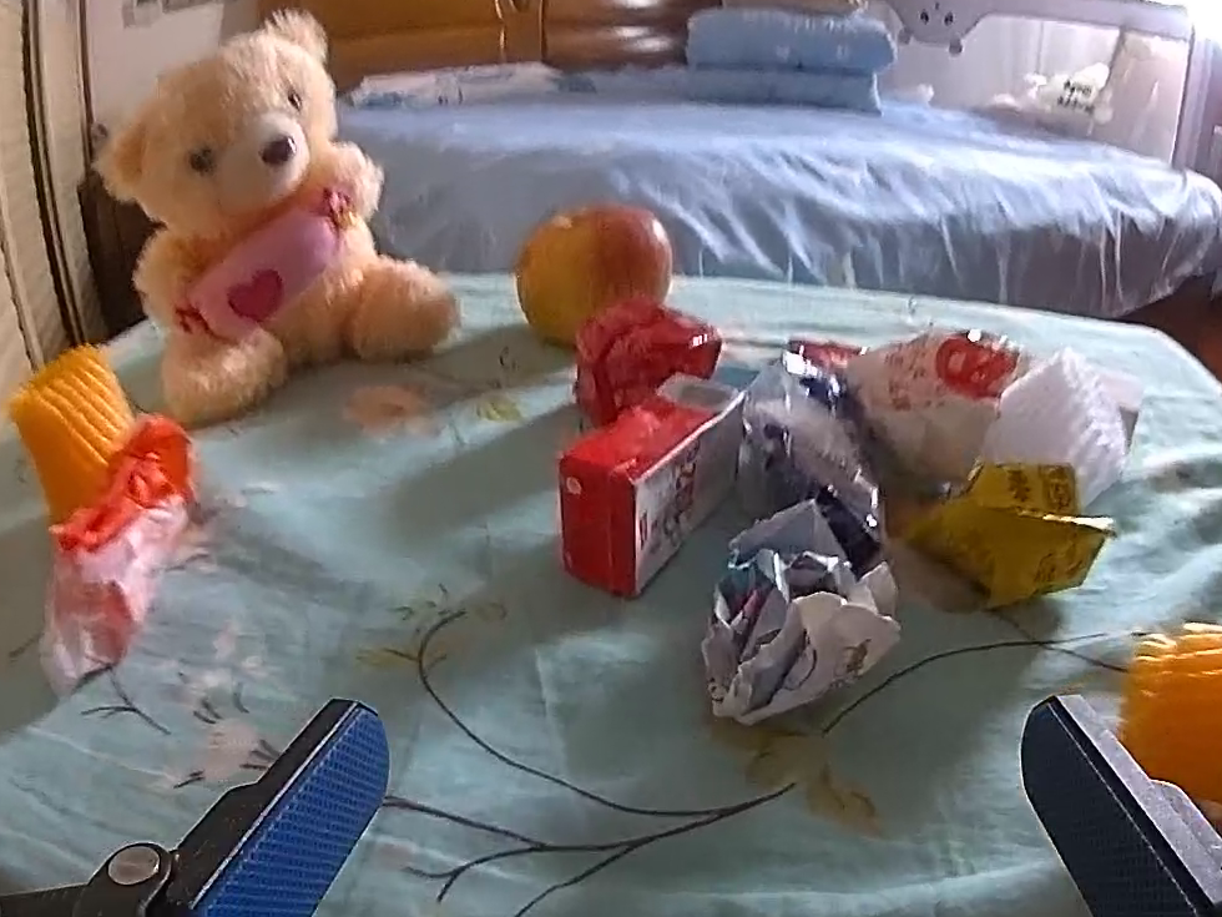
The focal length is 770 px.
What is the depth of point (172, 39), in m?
1.633
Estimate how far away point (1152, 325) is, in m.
1.385
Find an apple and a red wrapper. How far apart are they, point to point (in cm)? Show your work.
Apple: at (595, 256), depth ≈ 41.8 cm
Red wrapper: at (636, 346), depth ≈ 34.1 cm
Offset in the image plane ≈ 7.2 cm
Depth offset = 41.8 - 34.1 = 7.7 cm
Distance = √(offset in the image plane² + depth offset²) = √(7.2² + 7.7²) = 10.5 cm
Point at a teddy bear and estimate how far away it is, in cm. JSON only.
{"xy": [262, 272], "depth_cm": 34.6}
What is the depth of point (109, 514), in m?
0.227
